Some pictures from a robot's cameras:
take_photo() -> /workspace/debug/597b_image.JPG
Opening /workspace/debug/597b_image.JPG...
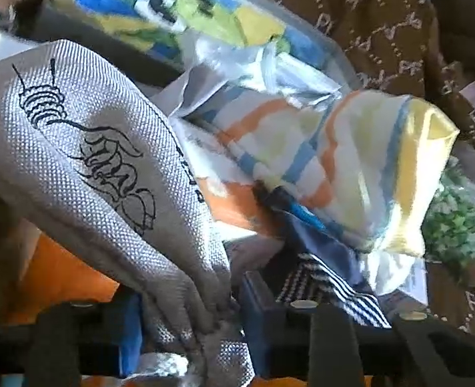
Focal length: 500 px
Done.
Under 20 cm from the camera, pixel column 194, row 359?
Yes.

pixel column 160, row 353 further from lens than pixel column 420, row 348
Yes.

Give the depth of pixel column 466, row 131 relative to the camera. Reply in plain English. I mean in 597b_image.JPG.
From where the picture was taken, pixel column 466, row 131 is about 65.1 cm away.

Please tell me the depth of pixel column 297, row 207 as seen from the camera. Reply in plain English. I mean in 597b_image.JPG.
From the lens, pixel column 297, row 207 is about 27.9 cm away.

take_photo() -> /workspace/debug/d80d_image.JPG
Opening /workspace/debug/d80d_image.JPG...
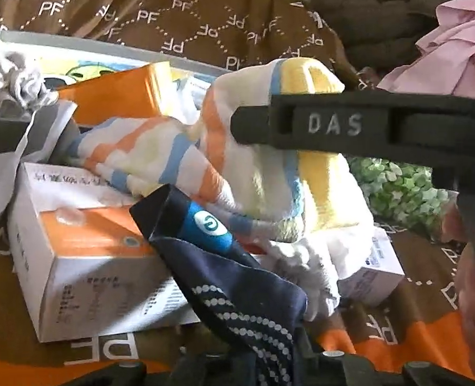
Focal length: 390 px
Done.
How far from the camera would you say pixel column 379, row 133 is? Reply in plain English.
Pixel column 379, row 133 has a depth from the camera of 9.4 cm.

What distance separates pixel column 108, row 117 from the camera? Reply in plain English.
Pixel column 108, row 117 is at a depth of 26.4 cm.

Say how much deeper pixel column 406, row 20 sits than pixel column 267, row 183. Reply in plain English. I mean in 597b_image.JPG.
The depth offset of pixel column 406, row 20 relative to pixel column 267, row 183 is 43.9 cm.

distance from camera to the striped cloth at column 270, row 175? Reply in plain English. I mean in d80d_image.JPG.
The distance from the camera to the striped cloth at column 270, row 175 is 17.8 cm.

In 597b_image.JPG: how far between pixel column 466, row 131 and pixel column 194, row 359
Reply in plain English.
A straight line from pixel column 466, row 131 to pixel column 194, row 359 would be 63.3 cm long.

